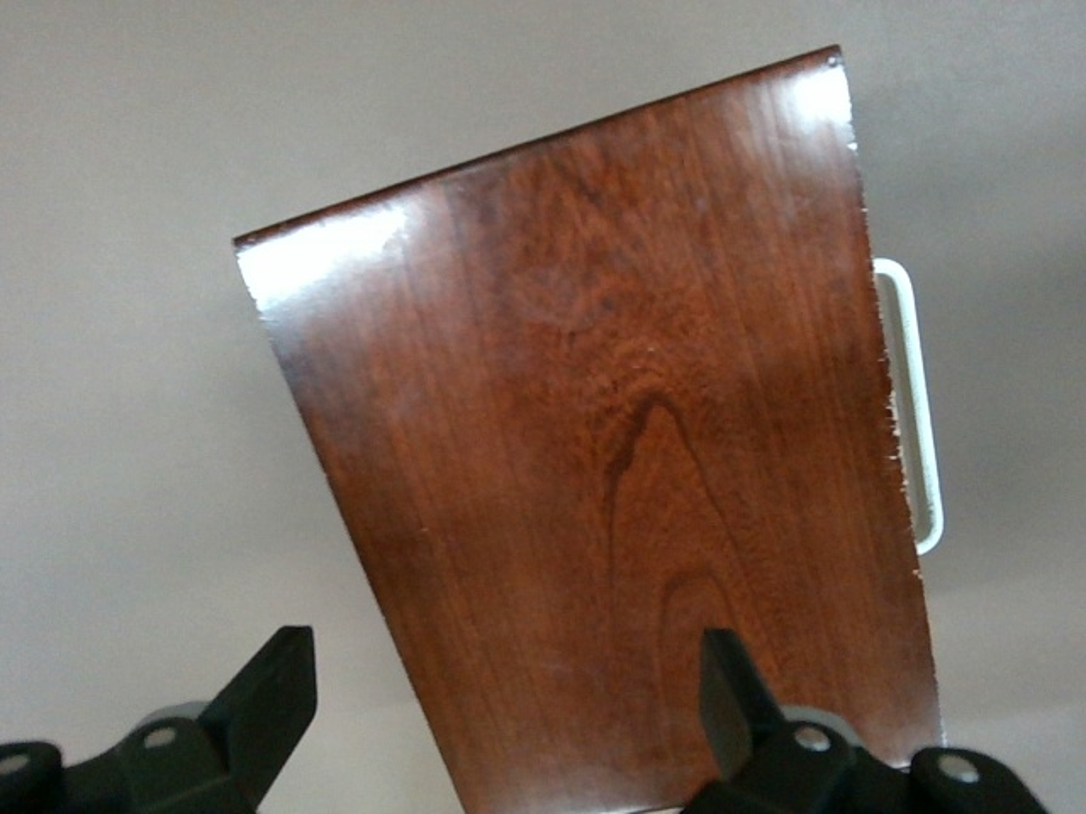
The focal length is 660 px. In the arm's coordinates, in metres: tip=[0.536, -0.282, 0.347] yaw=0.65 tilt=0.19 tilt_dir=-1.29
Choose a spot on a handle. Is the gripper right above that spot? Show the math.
Handle: pixel (891, 278)
Spot straight below the gripper: (546, 469)
Gap right in the picture: about 0.168 m
Gap up in the picture: about 0.080 m
Picture right, in the arm's axes = (cos(yaw), sin(yaw)) = (cos(0.65), sin(0.65)) = (0.796, 0.605)
Picture up, in the arm's axes = (-sin(yaw), cos(yaw)) = (-0.605, 0.796)
Move = gap right * picture right + gap up * picture up = 0.168 * (0.796, 0.605) + 0.080 * (-0.605, 0.796) = (0.085, 0.165) m
Goal = tip + move = (0.536, -0.282) + (0.085, 0.165) = (0.621, -0.117) m
Length of the move = sqrt(0.085^2 + 0.165^2) = 0.186 m
Lined up (within 0.02 m)? 0.186 >= 0.02, so no
